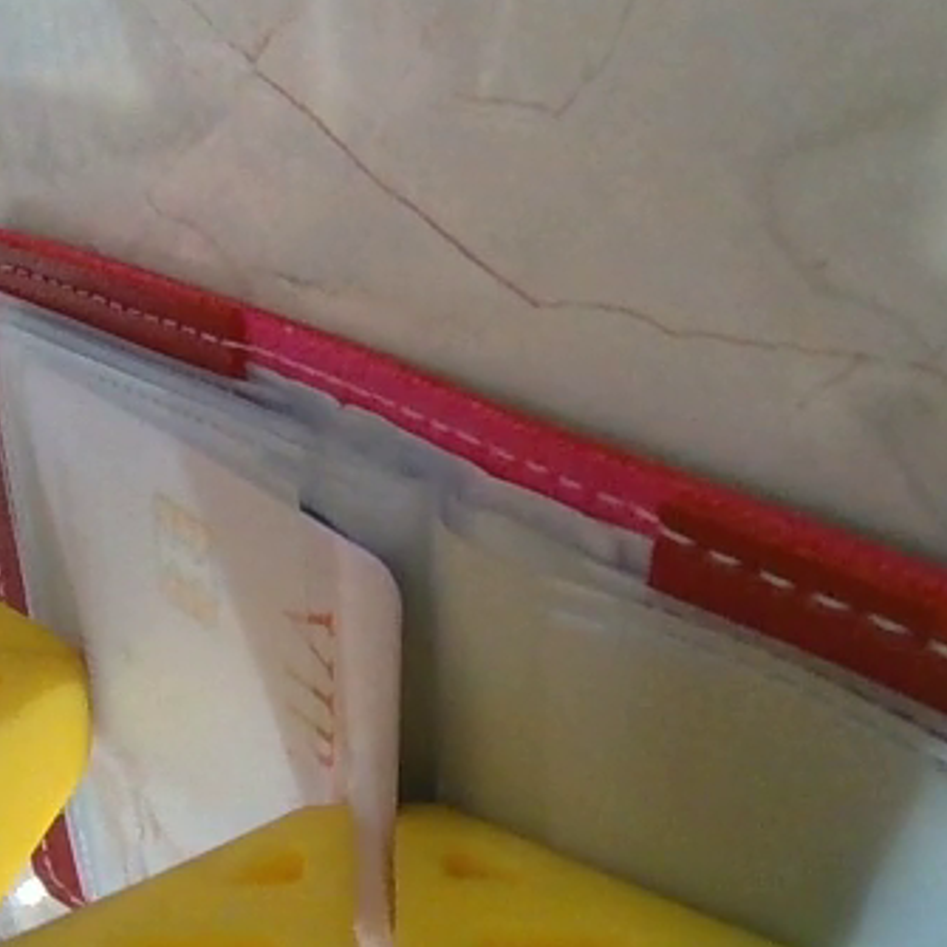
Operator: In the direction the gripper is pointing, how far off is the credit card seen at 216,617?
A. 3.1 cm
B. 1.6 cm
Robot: B. 1.6 cm
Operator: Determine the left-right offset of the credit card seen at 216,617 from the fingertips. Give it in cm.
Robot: 1.4 cm to the left
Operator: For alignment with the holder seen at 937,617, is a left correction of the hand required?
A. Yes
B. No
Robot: B. No
